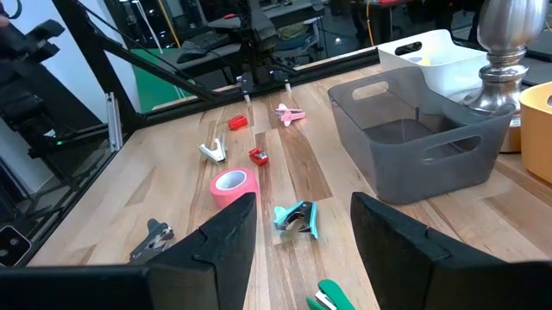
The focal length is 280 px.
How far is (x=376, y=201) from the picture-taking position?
3.72 inches

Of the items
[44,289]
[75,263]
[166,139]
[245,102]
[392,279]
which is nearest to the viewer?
[44,289]

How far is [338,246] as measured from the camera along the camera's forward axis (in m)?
0.27

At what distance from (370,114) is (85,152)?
29.08 inches

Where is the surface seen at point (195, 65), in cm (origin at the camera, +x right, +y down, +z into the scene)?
(-33.2, -34.7, 106.9)

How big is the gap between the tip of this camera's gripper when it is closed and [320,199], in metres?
0.23

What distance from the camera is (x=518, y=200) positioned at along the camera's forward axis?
26.7cm

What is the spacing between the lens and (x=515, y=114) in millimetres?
319

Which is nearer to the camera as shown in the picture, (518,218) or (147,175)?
(518,218)

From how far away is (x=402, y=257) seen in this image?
70 mm

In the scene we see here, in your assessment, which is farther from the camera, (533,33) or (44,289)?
(533,33)

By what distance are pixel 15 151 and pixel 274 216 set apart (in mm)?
3072

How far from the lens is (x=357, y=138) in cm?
31.2

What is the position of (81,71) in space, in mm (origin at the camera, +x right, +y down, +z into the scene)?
(-2044, -859, 2816)

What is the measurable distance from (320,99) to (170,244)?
0.42 metres

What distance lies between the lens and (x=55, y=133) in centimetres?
75.1

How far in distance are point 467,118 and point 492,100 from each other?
0.04m

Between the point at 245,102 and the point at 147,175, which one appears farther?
the point at 245,102

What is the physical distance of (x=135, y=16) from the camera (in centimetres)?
307.5

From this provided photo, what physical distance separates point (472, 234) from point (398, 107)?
0.785 feet

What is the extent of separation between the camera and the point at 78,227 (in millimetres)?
405

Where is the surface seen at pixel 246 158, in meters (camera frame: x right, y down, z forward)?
(-0.059, 0.006, 0.464)

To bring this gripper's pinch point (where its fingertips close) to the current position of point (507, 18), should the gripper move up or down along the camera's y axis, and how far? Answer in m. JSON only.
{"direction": "up", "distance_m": 0.163}

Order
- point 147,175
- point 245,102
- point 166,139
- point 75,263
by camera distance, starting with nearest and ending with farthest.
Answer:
point 75,263 < point 147,175 < point 166,139 < point 245,102

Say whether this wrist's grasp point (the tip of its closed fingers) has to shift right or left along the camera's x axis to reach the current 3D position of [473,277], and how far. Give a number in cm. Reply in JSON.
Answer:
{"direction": "right", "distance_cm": 2.2}

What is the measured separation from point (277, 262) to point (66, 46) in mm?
3425

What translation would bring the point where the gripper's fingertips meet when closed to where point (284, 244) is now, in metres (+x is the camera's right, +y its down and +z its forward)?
(-0.008, 0.075, 0.181)
